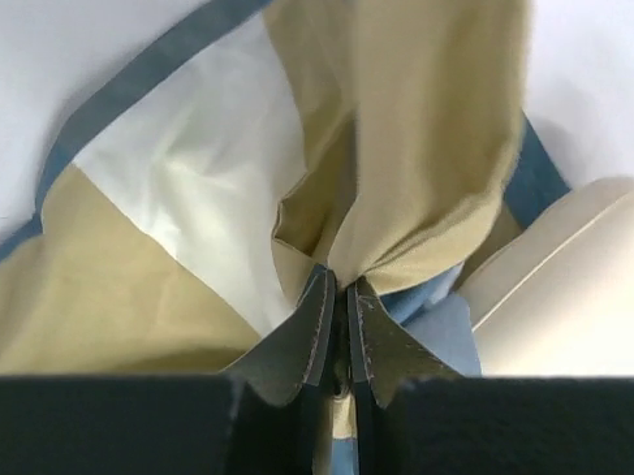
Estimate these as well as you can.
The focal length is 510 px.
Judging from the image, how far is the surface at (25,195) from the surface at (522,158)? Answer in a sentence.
The segment joining the surface at (25,195) and the surface at (522,158) has a length of 0.349 metres.
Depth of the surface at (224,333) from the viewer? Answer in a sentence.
The distance from the camera to the surface at (224,333) is 0.366 metres.
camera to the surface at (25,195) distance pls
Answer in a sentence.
The depth of the surface at (25,195) is 0.306 metres.
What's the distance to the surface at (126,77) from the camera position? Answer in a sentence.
The depth of the surface at (126,77) is 0.286 metres.
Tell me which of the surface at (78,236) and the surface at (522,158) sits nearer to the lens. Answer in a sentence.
The surface at (78,236) and the surface at (522,158) differ in depth, and the closer of them is the surface at (78,236).
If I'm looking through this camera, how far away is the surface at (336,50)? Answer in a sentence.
In camera coordinates, the surface at (336,50) has a depth of 0.306 metres.
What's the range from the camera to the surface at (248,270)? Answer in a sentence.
The surface at (248,270) has a depth from the camera of 0.352 metres.
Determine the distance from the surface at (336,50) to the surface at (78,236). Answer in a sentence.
The distance of the surface at (336,50) from the surface at (78,236) is about 0.189 metres.
